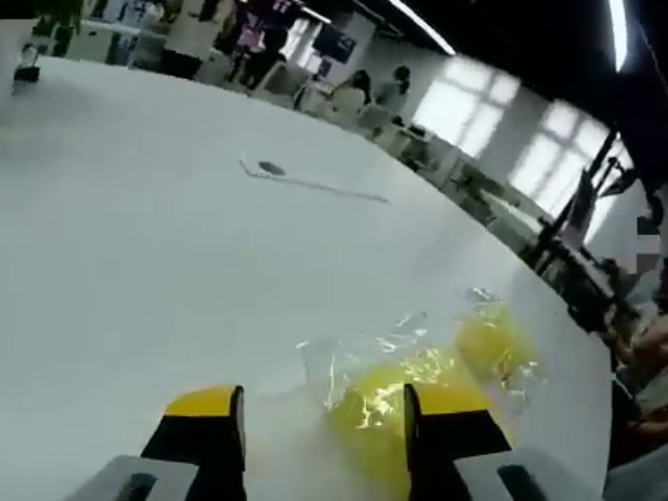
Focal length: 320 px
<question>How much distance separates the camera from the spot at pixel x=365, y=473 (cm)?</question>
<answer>14.2 cm.</answer>
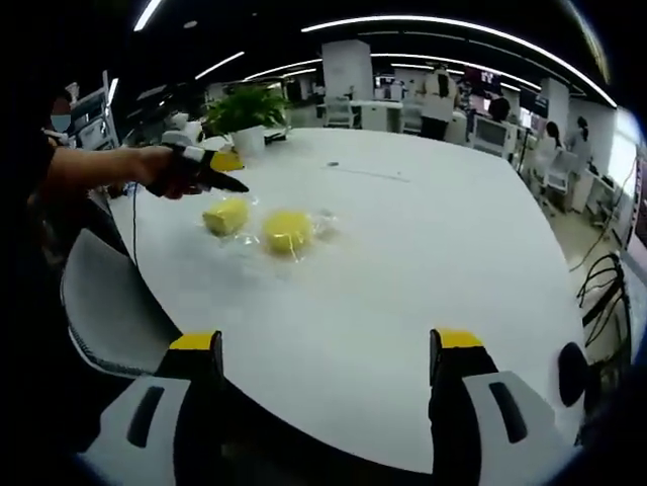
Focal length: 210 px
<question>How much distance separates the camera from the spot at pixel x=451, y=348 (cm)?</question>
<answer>7.9 cm.</answer>
